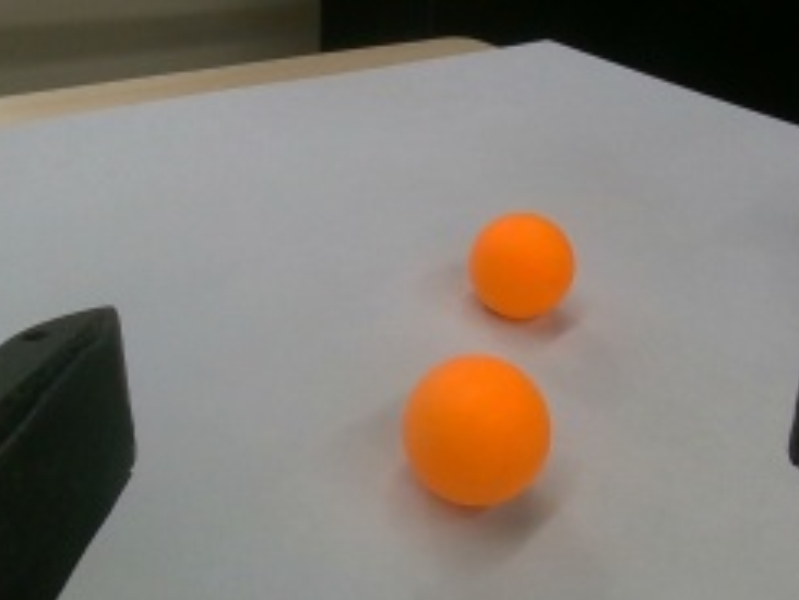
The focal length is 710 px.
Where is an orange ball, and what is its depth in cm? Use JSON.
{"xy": [473, 411], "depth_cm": 17.7}
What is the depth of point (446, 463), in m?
0.178
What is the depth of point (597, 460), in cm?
21.7
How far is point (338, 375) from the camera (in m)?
0.237
